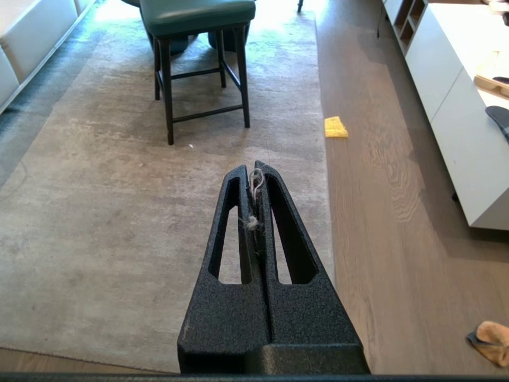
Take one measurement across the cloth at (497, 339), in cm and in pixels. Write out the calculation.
True size ≈ 11.6 cm
Endpoints: (484, 356), (508, 327)
Apparent size = sqrt((508 - 484)^2 + (356 - 327)^2) = 38 px
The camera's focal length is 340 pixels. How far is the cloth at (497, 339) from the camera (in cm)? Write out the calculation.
Depth = focal length * true size / apparent size = 340 * 11.6 / 38 = 103.8 cm
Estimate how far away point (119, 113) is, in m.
1.855
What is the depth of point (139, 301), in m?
1.204
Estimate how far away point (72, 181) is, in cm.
155.9
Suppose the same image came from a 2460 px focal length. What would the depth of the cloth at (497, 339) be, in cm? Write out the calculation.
Depth = focal length * true size / apparent size = 2460 * 11.6 / 38 = 750.9 cm
